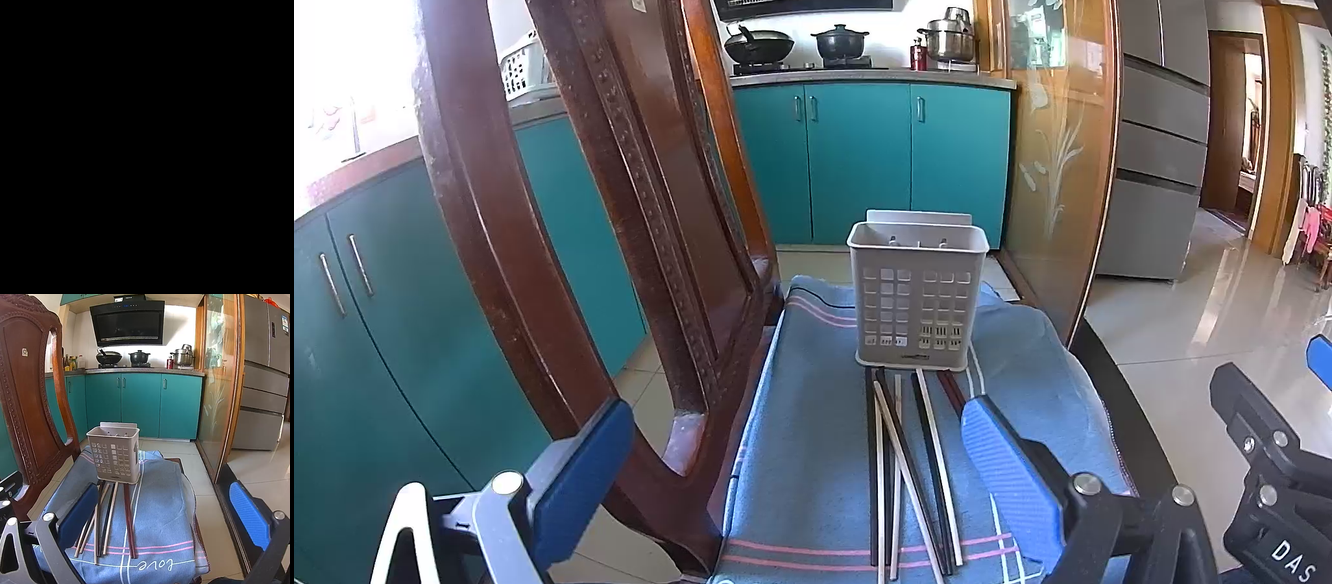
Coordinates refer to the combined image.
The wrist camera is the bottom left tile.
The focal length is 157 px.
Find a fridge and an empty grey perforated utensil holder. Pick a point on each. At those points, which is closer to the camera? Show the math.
Fridge: at (264, 382), depth ≈ 133.9 cm
Empty grey perforated utensil holder: at (116, 455), depth ≈ 41.1 cm
Compare the depths: 41.1 < 133.9
Closer to the camera: empty grey perforated utensil holder
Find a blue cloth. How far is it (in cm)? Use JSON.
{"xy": [157, 502], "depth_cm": 38.2}
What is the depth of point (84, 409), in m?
1.54
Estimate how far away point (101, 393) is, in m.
1.52
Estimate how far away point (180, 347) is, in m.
1.80
